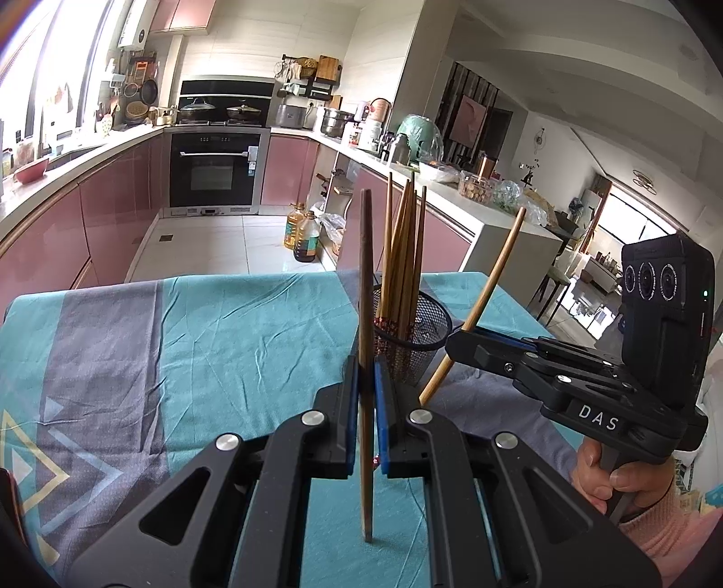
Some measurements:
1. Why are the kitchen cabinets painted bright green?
They aren't green; the cabinets are pink.
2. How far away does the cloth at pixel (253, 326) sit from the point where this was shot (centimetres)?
30.2
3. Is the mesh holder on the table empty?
No, it has several wooden sticks in it.
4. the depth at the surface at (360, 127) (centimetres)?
161.8
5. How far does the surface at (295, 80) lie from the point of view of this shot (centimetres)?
195.2
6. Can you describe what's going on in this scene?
A hand-held gripper marked DAS is holding a thin wooden stick upright over a table covered with a teal and grey cloth. A dark mesh holder with more sticks stands on the table, with one stick leaning at an angle. Behind it is a kitchen with pink cabinets, pale counters and a built-in oven.
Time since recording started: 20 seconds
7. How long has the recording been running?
20 seconds
